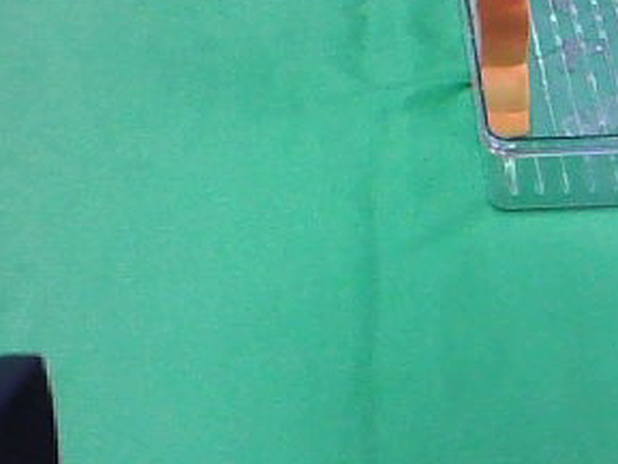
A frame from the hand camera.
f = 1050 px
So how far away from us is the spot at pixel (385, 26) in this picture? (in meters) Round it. The depth is 0.51m.
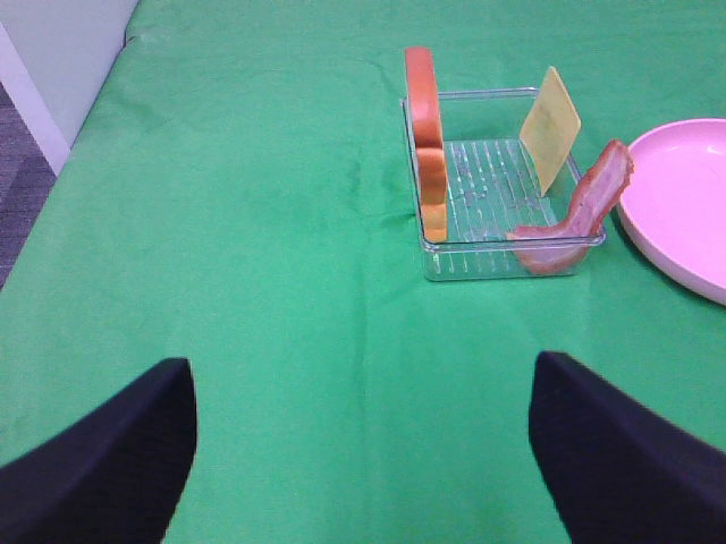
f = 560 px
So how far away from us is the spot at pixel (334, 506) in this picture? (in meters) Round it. The depth is 0.34m.
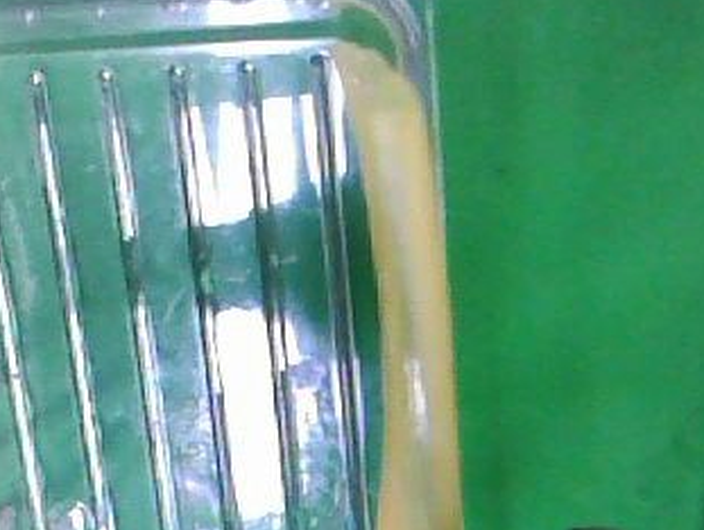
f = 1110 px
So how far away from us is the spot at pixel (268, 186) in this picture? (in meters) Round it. The depth is 0.18m.
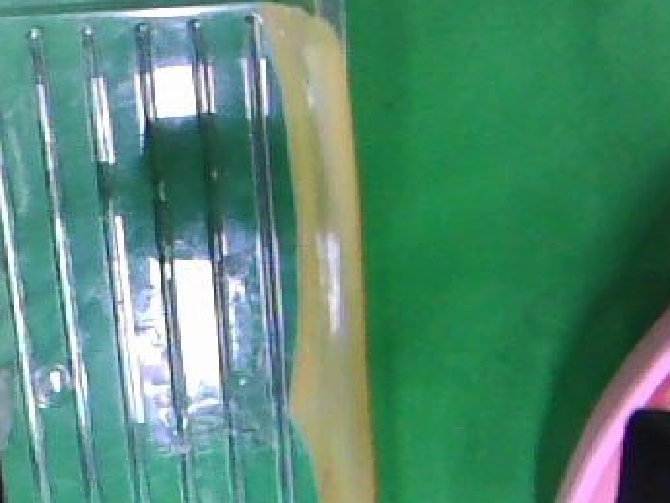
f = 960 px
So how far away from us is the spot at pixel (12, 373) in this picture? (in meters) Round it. The depth is 0.21m.
